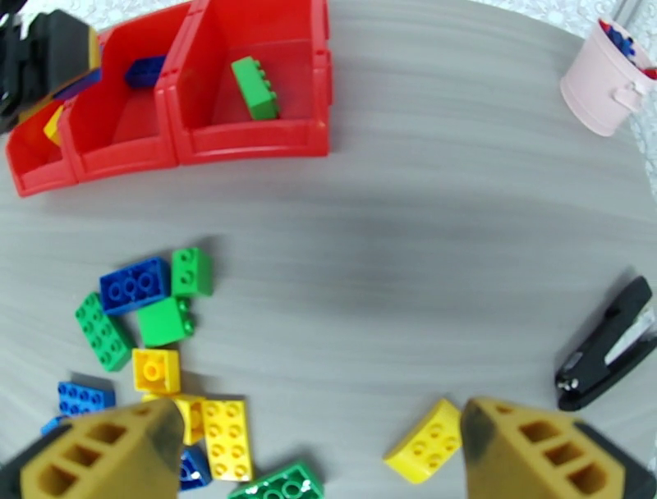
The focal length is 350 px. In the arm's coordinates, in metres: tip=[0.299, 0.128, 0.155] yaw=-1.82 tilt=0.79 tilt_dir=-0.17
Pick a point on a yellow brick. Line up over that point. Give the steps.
Yellow brick: at (423, 452)
Where the gripper would land: (347, 384)
Gap right in the image ≈ 0.051 m
Gap up in the image ≈ -0.049 m
Image right, in the arm's axes = (cos(yaw), sin(yaw)) = (cos(-1.82), sin(-1.82)) = (-0.247, -0.969)
Image up, in the arm's axes = (-sin(yaw), cos(yaw)) = (0.969, -0.247)
Move = gap right · image right + gap up · image up = 0.051 · (-0.247, -0.969) + (-0.049) · (0.969, -0.247) = (-0.060, -0.037) m
Goal = tip + move = (0.299, 0.128) + (-0.060, -0.037) = (0.239, 0.091) m
Length of the move = √((-0.060)² + (-0.037)²) = 0.070 m
Already lined up (within 0.02 m)? 0.070 ≥ 0.02, so no
